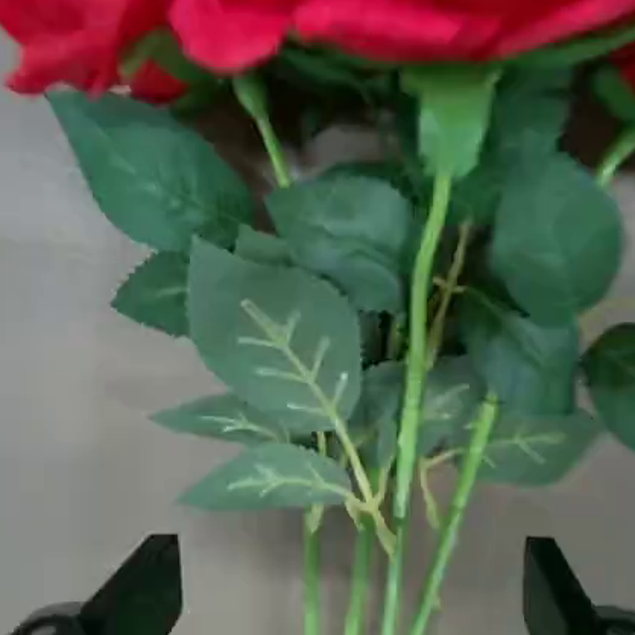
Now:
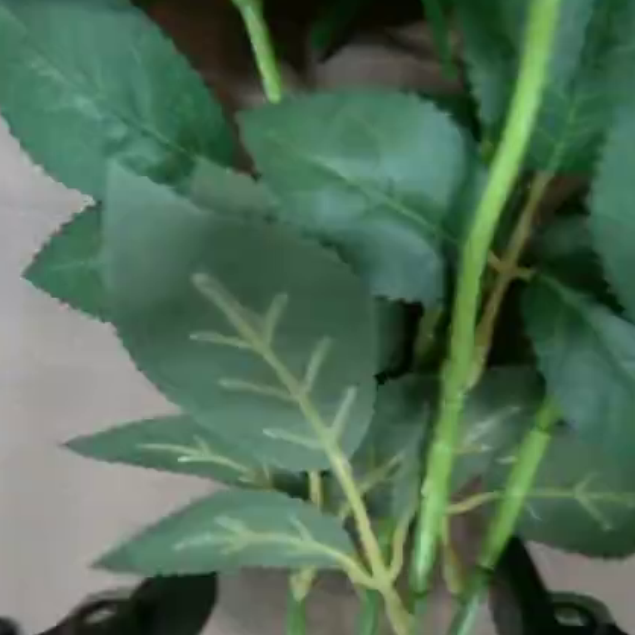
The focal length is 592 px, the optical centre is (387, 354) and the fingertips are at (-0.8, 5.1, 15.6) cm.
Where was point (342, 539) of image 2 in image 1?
[344, 479]
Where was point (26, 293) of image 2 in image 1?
[109, 316]
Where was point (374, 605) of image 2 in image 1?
[367, 530]
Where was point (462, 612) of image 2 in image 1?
[443, 540]
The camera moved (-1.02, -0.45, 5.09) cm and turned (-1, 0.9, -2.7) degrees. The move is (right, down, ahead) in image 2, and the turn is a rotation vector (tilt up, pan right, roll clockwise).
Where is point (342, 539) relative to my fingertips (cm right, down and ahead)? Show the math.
In image 1: (344, 479)
Lens distortion: small
With the camera's turn undone = (344, 479) rotated by (1, -0.9, 2.7) degrees = (329, 466)
Parallax in y = 466 - 539 = -73 px
Pixels from centre = 466 - 354 = 112 px
Depth = (focal length * move down - pixels from centre * move ahead) / parallax = (592 * (-0.45) - 112 * 5.09) / (-73) = (-266.4 - 570.08) / (-73) = -836.48 / (-73) = 11.5 cm
Right of the camera = (x - centre x) * depth / focal length = (342 - 387) * 11.5 / 592 = -0.9 cm
Down from the camera = (y - centre y) * depth / focal length = (539 - 354) * 11.5 / 592 = 3.6 cm
From the fingertips = (right, down, depth) - fingertips = (-0.9, 3.6, 11.5) - (-0.8, 5.1, 15.6) = (-0.1, -1.5, -4.1) cm
Between the fingers? no
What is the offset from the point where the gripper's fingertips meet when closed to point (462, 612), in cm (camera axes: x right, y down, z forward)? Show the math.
In image 1: (443, 540)
Lens distortion: small
With the camera's turn undone = (443, 540) rotated by (1, -0.9, 2.7) degrees = (425, 531)
Parallax in y = 531 - 612 = -81 px
Pixels from centre = 531 - 354 = 177 px
Depth = (focal length * move down - pixels from centre * move ahead) / parallax = (592 * (-0.45) - 177 * 5.09) / (-81) = (-266.4 - 900.93) / (-81) = -1167.33 / (-81) = 14.4 cm
Right of the camera = (x - centre x) * depth / focal length = (462 - 387) * 14.4 / 592 = 1.8 cm
Down from the camera = (y - centre y) * depth / focal length = (612 - 354) * 14.4 / 592 = 6.3 cm
From the fingertips = (right, down, depth) - fingertips = (1.8, 6.3, 14.4) - (-0.8, 5.1, 15.6) = (2.6, 1.2, -1.2) cm
Between the fingers? maybe
